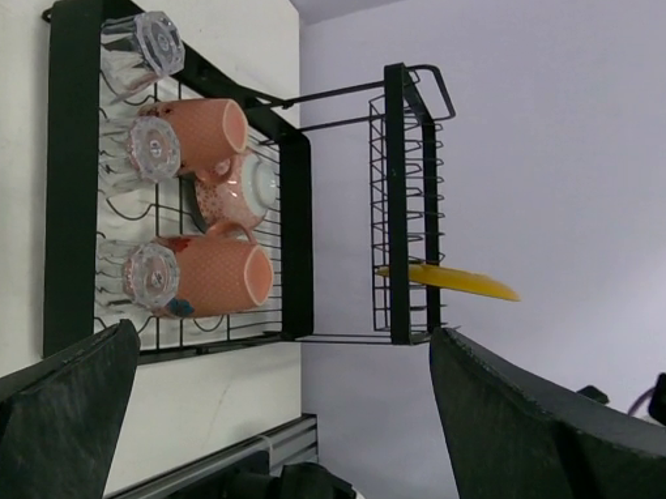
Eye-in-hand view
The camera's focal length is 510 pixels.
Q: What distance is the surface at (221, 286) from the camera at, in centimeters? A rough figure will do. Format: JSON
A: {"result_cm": 43}
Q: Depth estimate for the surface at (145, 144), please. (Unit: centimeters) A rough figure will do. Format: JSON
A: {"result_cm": 37}
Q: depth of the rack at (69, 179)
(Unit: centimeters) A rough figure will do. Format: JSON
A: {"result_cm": 36}
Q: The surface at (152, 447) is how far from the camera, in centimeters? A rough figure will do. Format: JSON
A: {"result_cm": 49}
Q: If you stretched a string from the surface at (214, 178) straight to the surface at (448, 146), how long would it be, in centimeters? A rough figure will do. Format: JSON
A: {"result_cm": 46}
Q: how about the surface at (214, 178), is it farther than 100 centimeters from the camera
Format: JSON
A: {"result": false}
